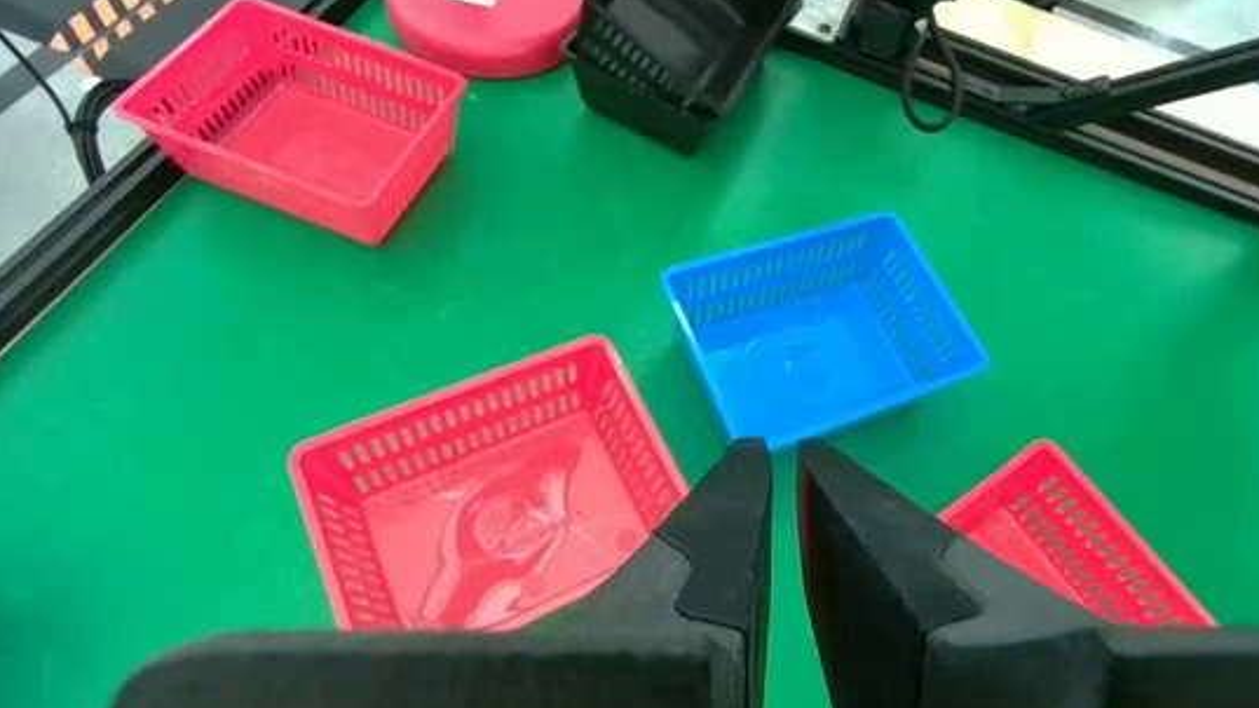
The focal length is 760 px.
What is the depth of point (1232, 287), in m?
0.543
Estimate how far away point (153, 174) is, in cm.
43.4
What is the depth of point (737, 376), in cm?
44.3
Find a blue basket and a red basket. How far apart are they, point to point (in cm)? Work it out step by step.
Blue basket: at (826, 329), depth: about 46.8 cm
Red basket: at (294, 111), depth: about 48.0 cm
Difference across the image: about 36.4 cm
Depth difference = 48.0 - 46.8 = 1.2 cm
Straight-line distance = sqrt(difference across the image^2 + depth difference^2) = sqrt(36.4^2 + 1.2^2) = 36.4 cm
